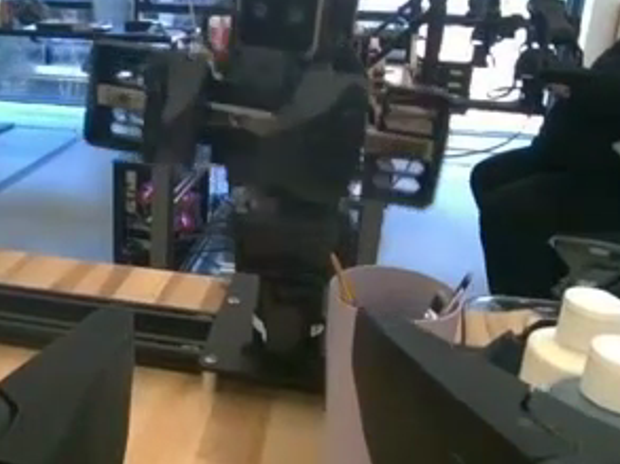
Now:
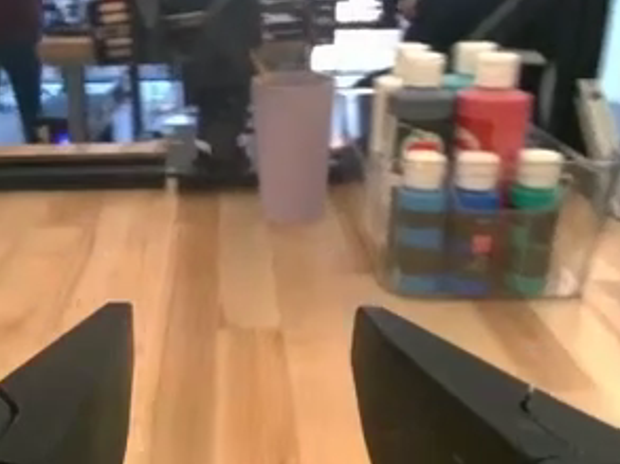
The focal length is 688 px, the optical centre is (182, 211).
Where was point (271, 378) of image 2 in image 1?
out of view
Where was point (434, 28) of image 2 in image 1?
[586, 125]
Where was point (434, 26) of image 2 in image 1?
[587, 123]
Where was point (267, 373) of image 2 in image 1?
out of view
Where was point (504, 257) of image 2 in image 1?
out of view
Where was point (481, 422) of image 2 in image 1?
on the gripper
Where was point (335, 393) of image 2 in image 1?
out of view
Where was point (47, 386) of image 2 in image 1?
on the gripper
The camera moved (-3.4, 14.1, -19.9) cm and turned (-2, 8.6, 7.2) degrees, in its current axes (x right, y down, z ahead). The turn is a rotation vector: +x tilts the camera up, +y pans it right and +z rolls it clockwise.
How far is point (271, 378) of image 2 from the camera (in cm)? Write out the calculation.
Match in image 1: out of view, so can't triangulate
Depth by eye ≈ 41.8 cm
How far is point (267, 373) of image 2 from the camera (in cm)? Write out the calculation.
Match in image 1: out of view, so can't triangulate
Depth by eye ≈ 42.3 cm
